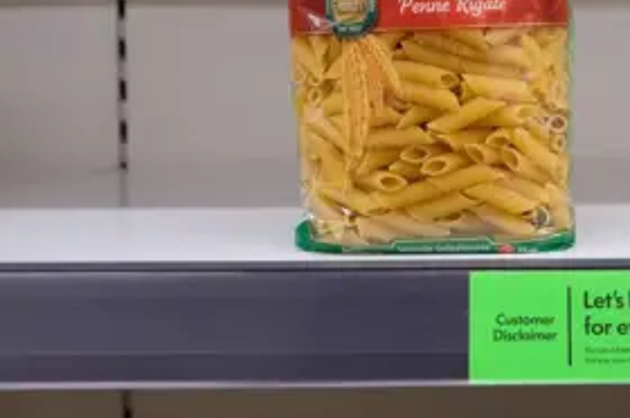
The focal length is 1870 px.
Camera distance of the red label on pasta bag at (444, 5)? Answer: around 1044 mm
